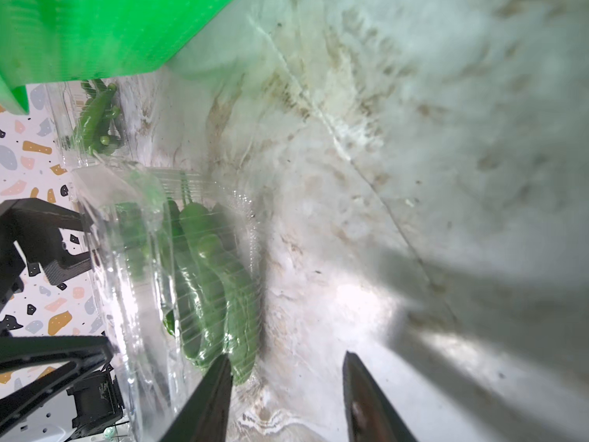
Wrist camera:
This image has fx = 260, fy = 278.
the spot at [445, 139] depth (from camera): 73 mm
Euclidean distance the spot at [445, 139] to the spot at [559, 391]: 64 mm
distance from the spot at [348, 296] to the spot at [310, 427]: 89 mm
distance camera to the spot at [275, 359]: 164 mm
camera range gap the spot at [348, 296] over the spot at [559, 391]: 44 mm
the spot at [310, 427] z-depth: 149 mm
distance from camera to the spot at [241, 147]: 149 mm
